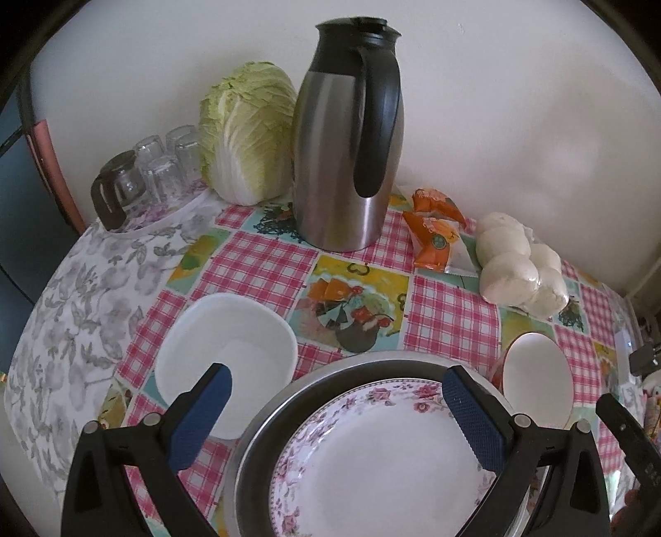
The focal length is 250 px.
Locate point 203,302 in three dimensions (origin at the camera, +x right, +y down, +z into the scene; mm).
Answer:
(-110, 10, 191)

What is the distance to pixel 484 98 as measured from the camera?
248 millimetres

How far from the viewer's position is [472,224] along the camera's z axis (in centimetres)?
37.3

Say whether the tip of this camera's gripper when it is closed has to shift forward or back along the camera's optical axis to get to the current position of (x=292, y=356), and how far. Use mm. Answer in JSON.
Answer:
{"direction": "forward", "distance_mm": 43}

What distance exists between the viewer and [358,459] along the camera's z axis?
160 mm

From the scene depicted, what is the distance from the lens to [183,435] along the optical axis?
2.45 inches

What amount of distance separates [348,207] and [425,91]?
241mm

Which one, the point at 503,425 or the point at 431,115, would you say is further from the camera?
the point at 431,115

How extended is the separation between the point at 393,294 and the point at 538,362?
0.191m

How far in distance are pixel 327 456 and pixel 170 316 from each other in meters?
0.224

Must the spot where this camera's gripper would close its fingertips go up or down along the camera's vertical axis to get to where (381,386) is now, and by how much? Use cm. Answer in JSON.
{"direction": "down", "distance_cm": 3.4}

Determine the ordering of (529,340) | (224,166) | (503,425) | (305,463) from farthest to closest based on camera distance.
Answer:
1. (224,166)
2. (529,340)
3. (305,463)
4. (503,425)

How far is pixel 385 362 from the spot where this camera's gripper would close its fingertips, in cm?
6.2

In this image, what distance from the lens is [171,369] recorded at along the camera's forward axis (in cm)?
16.5

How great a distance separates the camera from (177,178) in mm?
314

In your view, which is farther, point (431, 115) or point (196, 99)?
point (196, 99)

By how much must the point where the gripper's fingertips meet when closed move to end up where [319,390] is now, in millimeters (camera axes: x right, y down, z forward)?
(-10, 33, 32)

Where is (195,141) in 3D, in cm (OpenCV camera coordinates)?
(-23.5, -25.2, 32.4)

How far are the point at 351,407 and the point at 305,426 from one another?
0.037 metres

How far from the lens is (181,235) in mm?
318

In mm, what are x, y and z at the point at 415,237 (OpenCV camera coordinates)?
(104, -68, 310)

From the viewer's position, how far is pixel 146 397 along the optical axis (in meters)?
0.190

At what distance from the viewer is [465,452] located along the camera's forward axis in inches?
6.16

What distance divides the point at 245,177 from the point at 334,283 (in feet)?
0.578

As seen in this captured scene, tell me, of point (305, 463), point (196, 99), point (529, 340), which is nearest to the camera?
point (305, 463)

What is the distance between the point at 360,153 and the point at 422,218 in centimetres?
17.1

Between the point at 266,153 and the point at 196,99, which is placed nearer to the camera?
the point at 266,153
